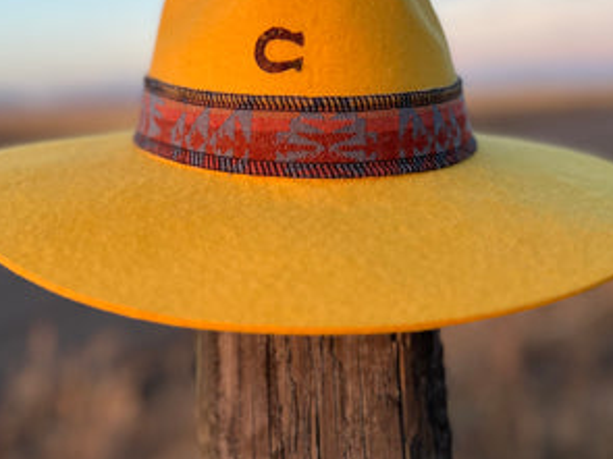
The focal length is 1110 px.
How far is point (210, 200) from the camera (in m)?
0.564
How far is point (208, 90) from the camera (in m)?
0.583
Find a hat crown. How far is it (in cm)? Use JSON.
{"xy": [300, 15], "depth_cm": 58.6}
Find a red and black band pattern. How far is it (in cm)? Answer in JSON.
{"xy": [308, 131], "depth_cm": 56.5}
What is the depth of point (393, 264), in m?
0.523
